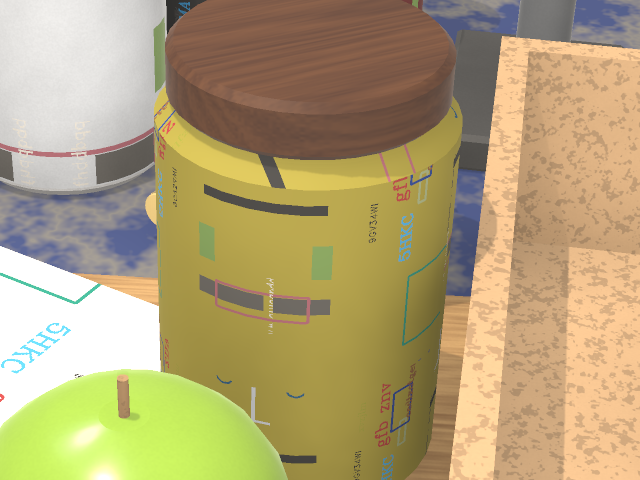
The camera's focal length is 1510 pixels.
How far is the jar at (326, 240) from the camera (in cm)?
38.1
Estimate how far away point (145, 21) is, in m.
0.519
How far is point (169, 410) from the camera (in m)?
0.331
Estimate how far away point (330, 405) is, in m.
0.380
